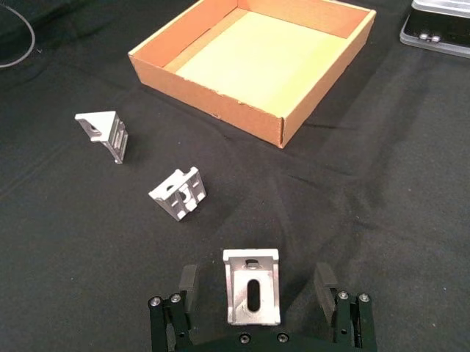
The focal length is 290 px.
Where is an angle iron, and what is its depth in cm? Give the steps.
Location: (251, 297)
Opposite edges: (250, 249), (252, 324)
Size in the image = √((252 - 250)² + (324 - 249)²) = 75 px
Physical size ≈ 5.1 cm
Depth = focal length · physical size / size in the image = 290 · 5.1 / 75 = 19.7 cm
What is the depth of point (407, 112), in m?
0.292
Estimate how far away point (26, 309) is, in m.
0.215
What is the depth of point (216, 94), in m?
0.278
